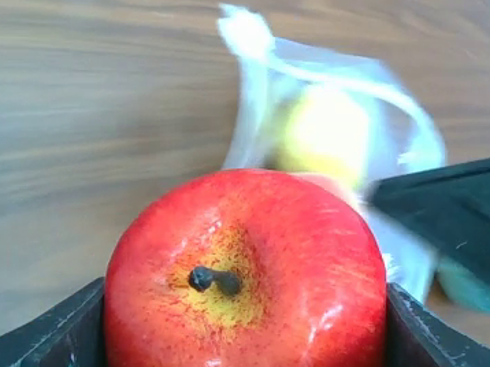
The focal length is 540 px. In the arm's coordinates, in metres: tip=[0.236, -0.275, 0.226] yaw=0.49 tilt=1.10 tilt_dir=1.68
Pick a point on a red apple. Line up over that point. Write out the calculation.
Red apple: pixel (242, 284)
Where the gripper would land: (249, 293)
Error right in the picture ≈ -0.020 m
Error up in the picture ≈ 0.003 m
Picture right, in the arm's axes = (cos(yaw), sin(yaw)) = (cos(0.49), sin(0.49)) = (0.882, 0.471)
Picture up, in the arm's axes = (-sin(yaw), cos(yaw)) = (-0.471, 0.882)
Move = error right × picture right + error up × picture up = -0.020 × (0.882, 0.471) + 0.003 × (-0.471, 0.882) = (-0.019, -0.007) m
New position = tip + move = (0.236, -0.275) + (-0.019, -0.007) = (0.217, -0.282) m
Distance to move = √((-0.019)² + (-0.007)²) = 0.02025 m
Lined up to begin with (within 0.02 m)? 0.02025 ≥ 0.02, so no
